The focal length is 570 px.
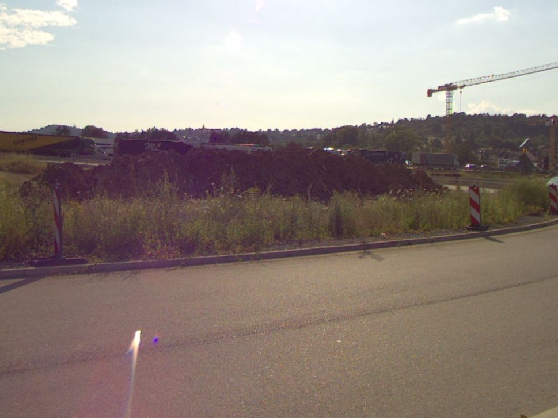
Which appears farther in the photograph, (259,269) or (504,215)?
(504,215)

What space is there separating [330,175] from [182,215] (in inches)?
771

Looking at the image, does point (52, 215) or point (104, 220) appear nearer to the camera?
point (52, 215)

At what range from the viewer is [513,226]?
17949 mm

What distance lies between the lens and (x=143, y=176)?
75.6ft

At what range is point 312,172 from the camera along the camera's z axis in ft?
91.6

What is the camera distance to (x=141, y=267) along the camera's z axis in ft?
28.2

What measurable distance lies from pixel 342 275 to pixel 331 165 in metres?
22.2

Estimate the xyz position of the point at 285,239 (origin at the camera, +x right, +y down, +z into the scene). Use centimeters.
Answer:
(10, 61, 1217)

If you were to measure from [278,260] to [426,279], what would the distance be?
95.5 inches

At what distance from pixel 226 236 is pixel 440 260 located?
399 centimetres

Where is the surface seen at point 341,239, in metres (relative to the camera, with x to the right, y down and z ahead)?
(1.29, 0.61, 12.54)

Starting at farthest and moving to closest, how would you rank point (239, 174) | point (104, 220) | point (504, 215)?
point (239, 174) > point (504, 215) > point (104, 220)

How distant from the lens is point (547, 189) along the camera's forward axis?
2546 centimetres

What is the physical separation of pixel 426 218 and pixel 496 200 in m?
6.53

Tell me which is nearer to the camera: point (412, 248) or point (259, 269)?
point (259, 269)

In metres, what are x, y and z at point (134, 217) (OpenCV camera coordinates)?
(-2.58, 0.15, 9.93)

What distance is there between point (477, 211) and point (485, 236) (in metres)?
2.25

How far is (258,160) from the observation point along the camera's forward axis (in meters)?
26.5

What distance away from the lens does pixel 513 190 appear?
2825cm

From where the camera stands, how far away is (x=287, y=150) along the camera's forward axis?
93.6 feet

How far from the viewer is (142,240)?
9016mm

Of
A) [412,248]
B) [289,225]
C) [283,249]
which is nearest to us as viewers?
[283,249]
